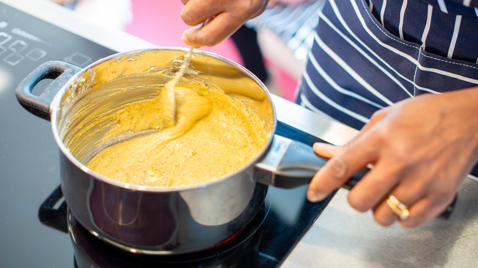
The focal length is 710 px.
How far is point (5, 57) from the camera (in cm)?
91.2
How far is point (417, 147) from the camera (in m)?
0.62
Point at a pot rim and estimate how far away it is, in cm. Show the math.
Position in the image: (154, 188)
Opposite edges: (51, 127), (276, 122)
Apparent size = √((276 − 51)² + (127 − 122)²) = 225 px
True size ≈ 20.0 cm
Distance = focal length × true size ÷ apparent size = 710 × 20.0 ÷ 225 = 63.1 cm
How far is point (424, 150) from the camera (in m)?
0.62
